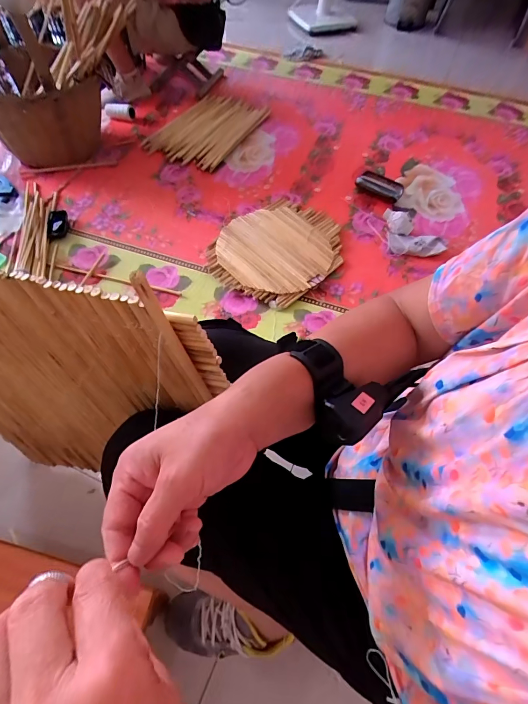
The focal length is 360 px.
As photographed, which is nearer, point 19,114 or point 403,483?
point 403,483

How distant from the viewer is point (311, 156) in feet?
3.98

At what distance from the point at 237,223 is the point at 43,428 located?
714mm

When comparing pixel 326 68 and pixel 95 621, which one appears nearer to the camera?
pixel 95 621

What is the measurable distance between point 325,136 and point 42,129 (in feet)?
2.89

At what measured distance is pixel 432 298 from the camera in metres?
0.32

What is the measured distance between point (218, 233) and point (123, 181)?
1.234ft

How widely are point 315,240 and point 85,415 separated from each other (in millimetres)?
769

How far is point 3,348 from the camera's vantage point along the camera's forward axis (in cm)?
44.1

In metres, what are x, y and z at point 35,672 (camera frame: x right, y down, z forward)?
(-0.083, 0.117, 0.132)

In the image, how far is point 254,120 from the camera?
47.82 inches

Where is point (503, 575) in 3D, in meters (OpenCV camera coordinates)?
(0.135, 0.126, 0.205)

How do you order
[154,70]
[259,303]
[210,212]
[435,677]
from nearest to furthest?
[435,677], [259,303], [210,212], [154,70]

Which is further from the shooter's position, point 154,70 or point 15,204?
point 154,70

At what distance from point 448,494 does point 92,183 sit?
1.24m

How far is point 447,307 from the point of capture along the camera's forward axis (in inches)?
11.97

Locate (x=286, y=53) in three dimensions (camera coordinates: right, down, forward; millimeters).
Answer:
(84, -1131, 1373)

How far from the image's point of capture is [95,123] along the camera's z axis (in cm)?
116.6

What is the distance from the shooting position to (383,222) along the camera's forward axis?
1.10 m

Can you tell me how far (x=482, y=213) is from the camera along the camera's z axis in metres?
1.20

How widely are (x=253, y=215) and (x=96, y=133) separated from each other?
2.006 ft

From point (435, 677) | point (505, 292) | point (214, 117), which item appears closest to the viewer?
point (435, 677)

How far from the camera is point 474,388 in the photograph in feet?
0.83
